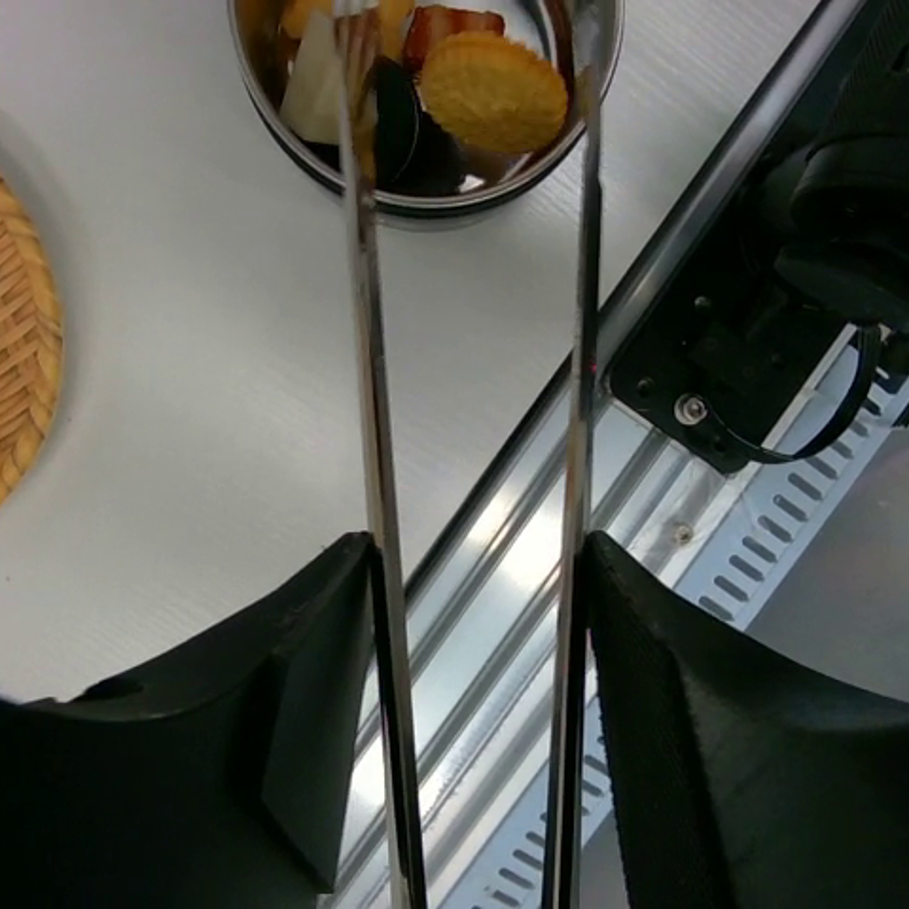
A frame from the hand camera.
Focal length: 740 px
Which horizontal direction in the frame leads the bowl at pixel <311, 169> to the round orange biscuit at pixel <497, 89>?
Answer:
right
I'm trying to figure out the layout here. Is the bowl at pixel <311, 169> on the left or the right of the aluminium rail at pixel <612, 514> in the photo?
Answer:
left
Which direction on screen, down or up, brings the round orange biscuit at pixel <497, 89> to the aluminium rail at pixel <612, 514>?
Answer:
down
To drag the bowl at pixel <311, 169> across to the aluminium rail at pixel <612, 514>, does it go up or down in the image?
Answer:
down
